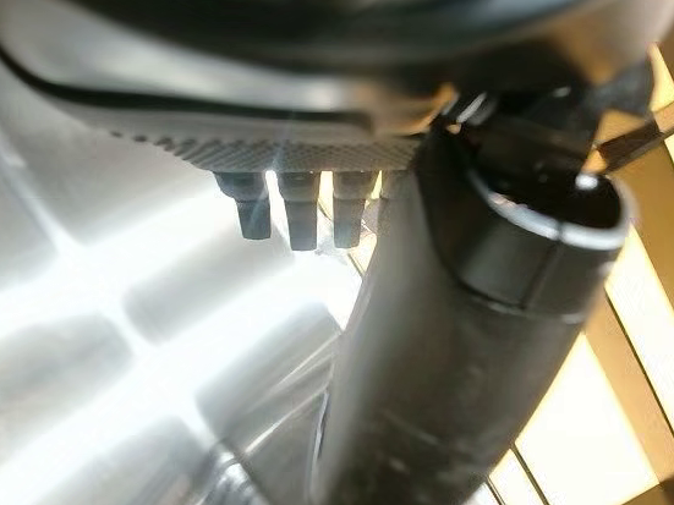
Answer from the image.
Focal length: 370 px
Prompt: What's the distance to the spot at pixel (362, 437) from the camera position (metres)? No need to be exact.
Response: 0.07m.

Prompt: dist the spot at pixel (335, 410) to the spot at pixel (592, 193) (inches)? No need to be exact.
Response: 2in.

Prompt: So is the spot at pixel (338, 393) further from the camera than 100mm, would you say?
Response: No.

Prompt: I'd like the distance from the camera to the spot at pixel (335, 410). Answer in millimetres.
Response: 73mm.

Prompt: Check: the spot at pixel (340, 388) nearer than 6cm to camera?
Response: No.

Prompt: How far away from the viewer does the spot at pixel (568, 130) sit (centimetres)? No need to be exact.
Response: 5cm.

